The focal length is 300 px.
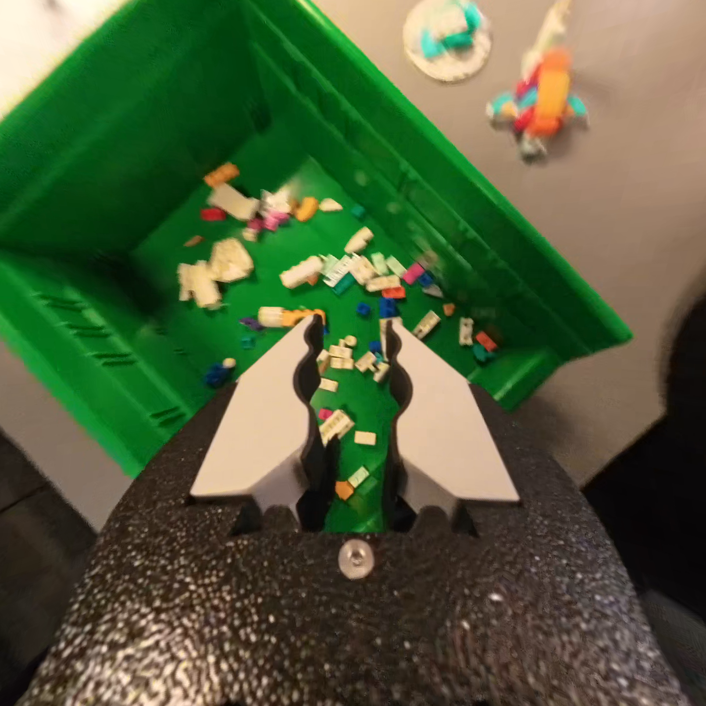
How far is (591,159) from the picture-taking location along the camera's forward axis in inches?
9.26

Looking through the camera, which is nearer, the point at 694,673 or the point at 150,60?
the point at 150,60

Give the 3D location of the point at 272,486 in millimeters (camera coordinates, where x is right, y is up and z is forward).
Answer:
(-18, -29, 65)

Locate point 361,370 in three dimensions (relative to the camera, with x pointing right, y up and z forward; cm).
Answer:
(0.6, -1.4, 23.0)

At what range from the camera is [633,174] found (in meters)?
0.235

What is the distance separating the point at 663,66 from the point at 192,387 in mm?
439

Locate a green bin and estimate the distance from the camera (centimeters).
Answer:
[160,126], 18.7 centimeters

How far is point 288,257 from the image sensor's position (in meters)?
0.235

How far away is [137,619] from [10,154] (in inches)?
8.70

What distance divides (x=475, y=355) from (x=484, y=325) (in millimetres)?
23

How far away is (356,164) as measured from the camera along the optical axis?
197mm

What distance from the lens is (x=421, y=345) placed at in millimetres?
113

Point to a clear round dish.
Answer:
(447,38)

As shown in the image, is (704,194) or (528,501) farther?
(704,194)

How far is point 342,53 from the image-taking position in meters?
0.140

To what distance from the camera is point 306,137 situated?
220 millimetres

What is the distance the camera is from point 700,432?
22.1cm

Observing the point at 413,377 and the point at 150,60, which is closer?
the point at 413,377

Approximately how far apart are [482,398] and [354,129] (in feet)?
0.560
